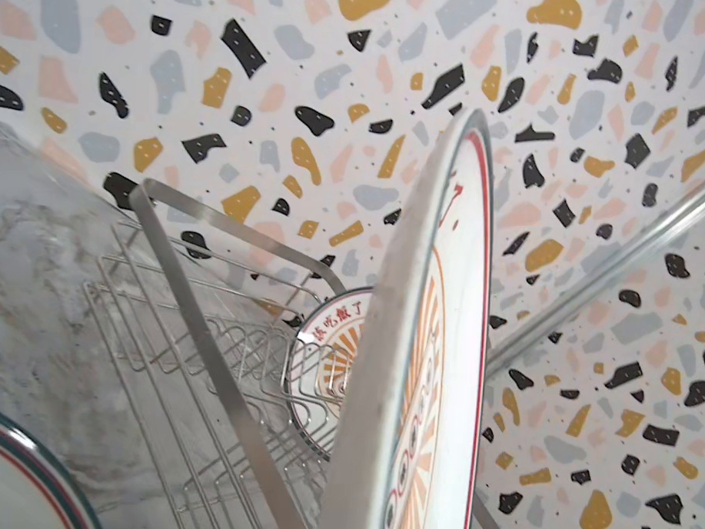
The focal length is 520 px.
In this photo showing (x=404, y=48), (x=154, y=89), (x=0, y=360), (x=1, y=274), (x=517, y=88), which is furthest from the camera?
(x=517, y=88)

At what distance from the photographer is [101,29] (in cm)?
48.1

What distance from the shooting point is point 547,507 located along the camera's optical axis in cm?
82.3

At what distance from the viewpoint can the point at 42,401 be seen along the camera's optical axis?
0.997ft

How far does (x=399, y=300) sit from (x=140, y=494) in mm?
306

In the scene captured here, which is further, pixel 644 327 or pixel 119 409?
pixel 644 327

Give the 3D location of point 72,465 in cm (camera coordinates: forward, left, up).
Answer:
(29.2, 16.9, -11.3)

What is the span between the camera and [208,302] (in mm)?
563

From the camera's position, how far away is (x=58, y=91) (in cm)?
49.6

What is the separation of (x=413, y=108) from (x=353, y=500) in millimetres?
613

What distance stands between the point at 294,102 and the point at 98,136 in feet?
0.692

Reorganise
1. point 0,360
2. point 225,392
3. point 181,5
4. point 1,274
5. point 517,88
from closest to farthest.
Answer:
point 225,392 → point 0,360 → point 1,274 → point 181,5 → point 517,88

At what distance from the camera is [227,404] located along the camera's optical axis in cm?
26.9

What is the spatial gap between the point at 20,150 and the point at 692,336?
0.936m

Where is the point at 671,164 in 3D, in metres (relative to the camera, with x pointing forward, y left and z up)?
(0.851, -0.492, 0.141)

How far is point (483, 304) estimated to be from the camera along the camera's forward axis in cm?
19.6

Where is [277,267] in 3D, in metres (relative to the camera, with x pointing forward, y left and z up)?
(0.705, 0.105, -0.008)

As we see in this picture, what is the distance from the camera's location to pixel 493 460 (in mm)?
898

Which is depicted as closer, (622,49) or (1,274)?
(1,274)

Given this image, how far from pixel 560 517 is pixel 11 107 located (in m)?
0.891

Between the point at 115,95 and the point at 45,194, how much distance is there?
0.411 feet

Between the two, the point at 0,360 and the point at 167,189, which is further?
the point at 167,189

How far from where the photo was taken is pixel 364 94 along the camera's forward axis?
2.005 feet
